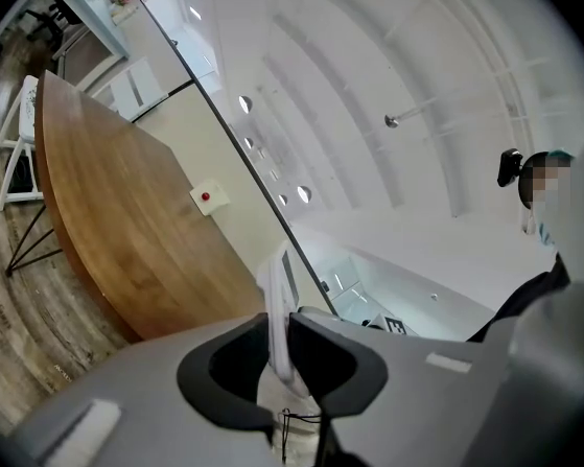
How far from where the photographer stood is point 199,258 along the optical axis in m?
0.358

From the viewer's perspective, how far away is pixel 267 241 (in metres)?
0.727

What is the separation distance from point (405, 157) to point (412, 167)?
0.715 ft

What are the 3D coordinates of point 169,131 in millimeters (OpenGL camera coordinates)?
(-544, 473, -528)

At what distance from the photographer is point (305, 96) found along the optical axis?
128.71 inches

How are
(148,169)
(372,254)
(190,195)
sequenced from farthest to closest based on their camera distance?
1. (372,254)
2. (190,195)
3. (148,169)

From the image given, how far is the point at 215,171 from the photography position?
2.028 feet

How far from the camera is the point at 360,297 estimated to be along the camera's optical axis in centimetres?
393.1

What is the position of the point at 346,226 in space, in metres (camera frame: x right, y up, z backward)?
(1.427, 0.197, -4.051)

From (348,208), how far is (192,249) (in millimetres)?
4707

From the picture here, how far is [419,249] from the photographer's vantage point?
2.173 meters

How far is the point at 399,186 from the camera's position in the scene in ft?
9.485

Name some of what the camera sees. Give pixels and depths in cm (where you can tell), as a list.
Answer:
- table (108, 213)
- calculator (279, 305): 10.2 cm
- white box (207, 195): 52.9 cm

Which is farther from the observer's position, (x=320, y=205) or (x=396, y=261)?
(x=320, y=205)

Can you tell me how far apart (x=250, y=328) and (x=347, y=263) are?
4121mm

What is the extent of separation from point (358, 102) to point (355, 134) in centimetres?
67.9

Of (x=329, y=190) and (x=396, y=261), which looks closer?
(x=396, y=261)

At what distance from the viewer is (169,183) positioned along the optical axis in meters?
0.408
